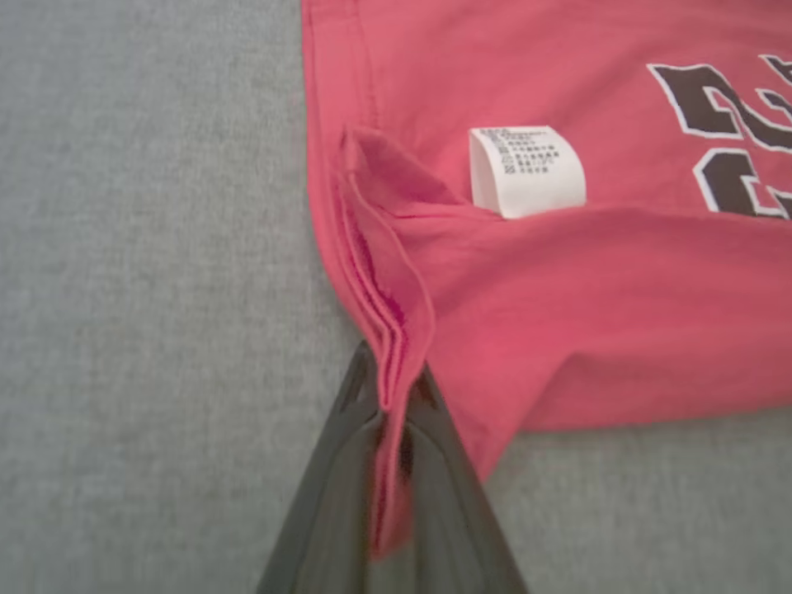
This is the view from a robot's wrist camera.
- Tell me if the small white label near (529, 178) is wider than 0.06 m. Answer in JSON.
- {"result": false}
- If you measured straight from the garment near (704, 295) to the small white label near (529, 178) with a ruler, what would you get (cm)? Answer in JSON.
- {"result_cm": 6.9}
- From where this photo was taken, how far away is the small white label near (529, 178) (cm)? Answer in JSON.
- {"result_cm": 11.1}
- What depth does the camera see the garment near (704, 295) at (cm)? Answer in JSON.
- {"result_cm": 12.3}
